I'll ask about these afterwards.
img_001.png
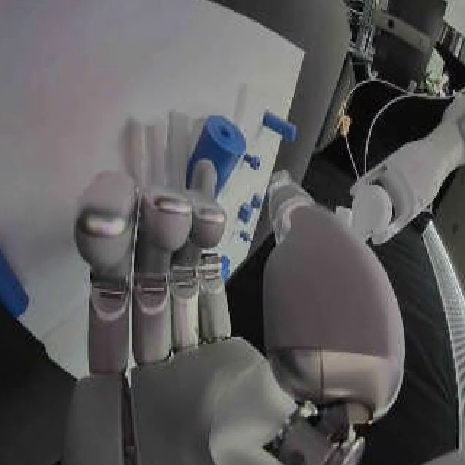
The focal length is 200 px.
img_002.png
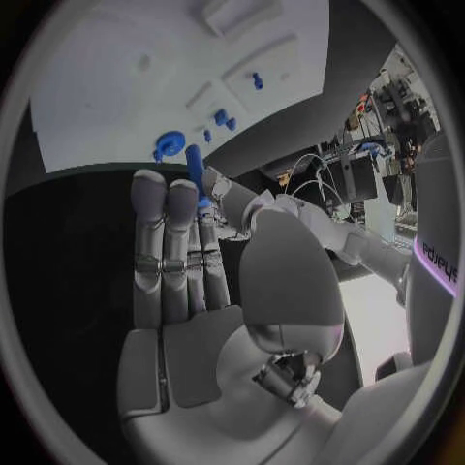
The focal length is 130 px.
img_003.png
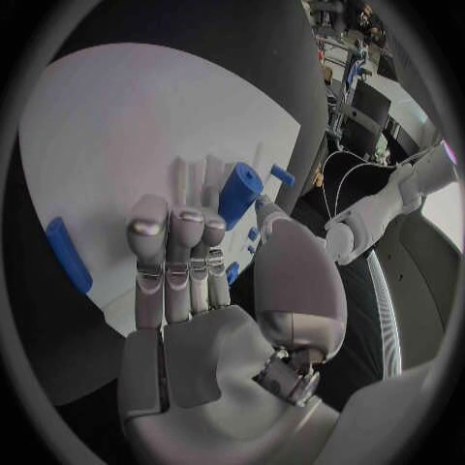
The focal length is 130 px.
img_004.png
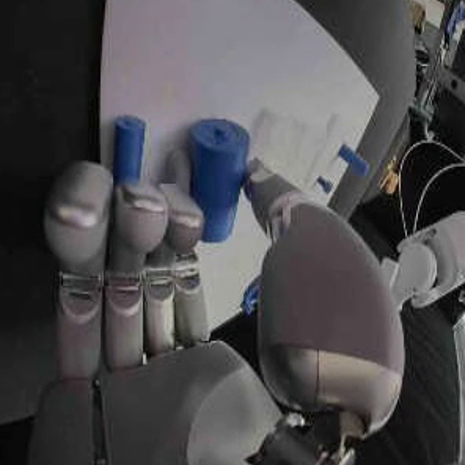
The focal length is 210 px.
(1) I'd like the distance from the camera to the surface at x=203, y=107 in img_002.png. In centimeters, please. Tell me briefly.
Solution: Looks like 18 centimetres.
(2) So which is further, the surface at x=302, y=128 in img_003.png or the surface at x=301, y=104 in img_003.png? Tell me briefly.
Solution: The surface at x=302, y=128 in img_003.png lies farther out.
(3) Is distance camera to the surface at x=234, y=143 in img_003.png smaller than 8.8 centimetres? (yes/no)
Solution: no
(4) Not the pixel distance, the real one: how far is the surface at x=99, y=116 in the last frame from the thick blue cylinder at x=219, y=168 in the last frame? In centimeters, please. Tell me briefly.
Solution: It's about 6 centimetres.
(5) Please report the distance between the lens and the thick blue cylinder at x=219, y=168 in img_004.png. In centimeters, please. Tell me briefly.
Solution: Looks like 11 centimetres.
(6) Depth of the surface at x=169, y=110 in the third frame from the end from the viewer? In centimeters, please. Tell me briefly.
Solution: Close to 16 centimetres.
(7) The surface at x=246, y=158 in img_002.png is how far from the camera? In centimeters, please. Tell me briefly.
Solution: The depth is 53 centimetres.
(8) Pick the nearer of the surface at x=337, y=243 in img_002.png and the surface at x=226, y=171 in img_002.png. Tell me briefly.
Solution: The surface at x=337, y=243 in img_002.png, it seems.
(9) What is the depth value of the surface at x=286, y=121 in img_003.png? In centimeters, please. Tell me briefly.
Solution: Somewhere near 18 centimetres.
